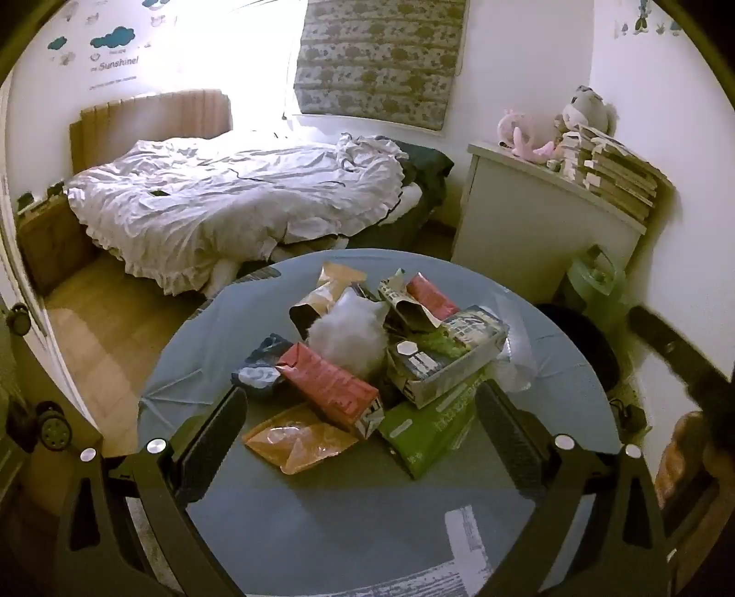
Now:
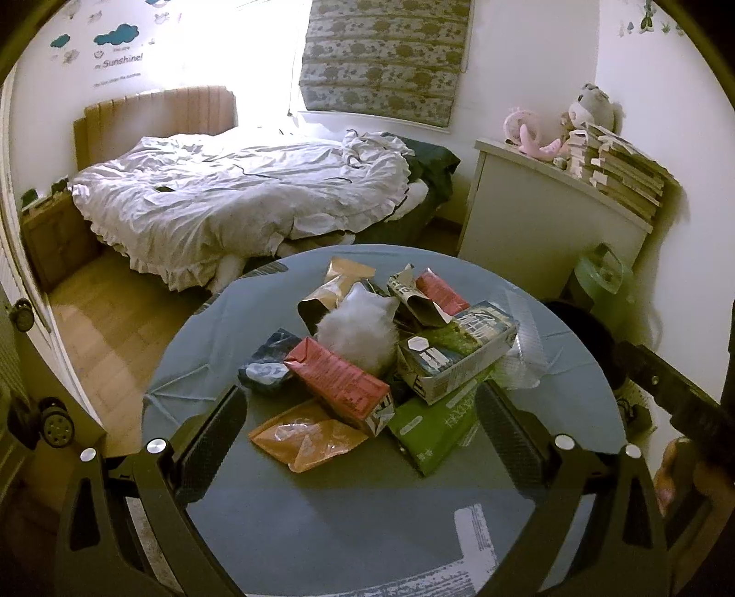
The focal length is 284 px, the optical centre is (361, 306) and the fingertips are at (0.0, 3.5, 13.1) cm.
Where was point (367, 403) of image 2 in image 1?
[357, 407]
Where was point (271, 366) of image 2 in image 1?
[263, 370]
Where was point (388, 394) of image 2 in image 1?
[378, 398]
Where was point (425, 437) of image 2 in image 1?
[415, 440]
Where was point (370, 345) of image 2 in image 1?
[360, 350]
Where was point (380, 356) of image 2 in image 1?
[370, 361]
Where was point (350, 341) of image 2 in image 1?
[340, 346]
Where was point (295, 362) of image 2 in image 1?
[286, 366]
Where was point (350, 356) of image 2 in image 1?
[340, 361]
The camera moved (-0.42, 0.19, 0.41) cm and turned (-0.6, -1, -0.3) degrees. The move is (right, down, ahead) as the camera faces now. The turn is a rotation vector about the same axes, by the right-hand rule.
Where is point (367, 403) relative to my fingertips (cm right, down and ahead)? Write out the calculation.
Match in image 1: (357, 407)
Lens distortion: small
With the camera's turn undone = (357, 407) rotated by (0.6, 1, 0.3) degrees = (361, 404)
Shift in x = 361 - 367 = -6 px, too small to triangulate
Estimated depth ≈ 18.1 cm
Right of the camera ≈ 0.4 cm
Down from the camera ≈ 6.4 cm
Offset = (right, down, depth) - fingertips = (0.4, 6.4, 18.1) - (0.0, 3.5, 13.1) = (0.4, 2.9, 5.0) cm
Would the fingertips close on that exact spot? no
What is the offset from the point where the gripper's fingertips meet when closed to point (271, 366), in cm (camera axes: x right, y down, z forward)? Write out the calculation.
Match in image 1: (263, 370)
Lens distortion: small
With the camera's turn undone = (263, 370) rotated by (0.6, 1, 0.3) degrees = (268, 366)
Shift in x = 268 - 271 = -3 px, too small to triangulate
Estimated depth ≈ 23.5 cm
Right of the camera ≈ -7.8 cm
Down from the camera ≈ 5.2 cm
Offset = (right, down, depth) - fingertips = (-7.8, 5.2, 23.5) - (0.0, 3.5, 13.1) = (-7.8, 1.7, 10.4) cm
Would the fingertips close on that exact spot? no
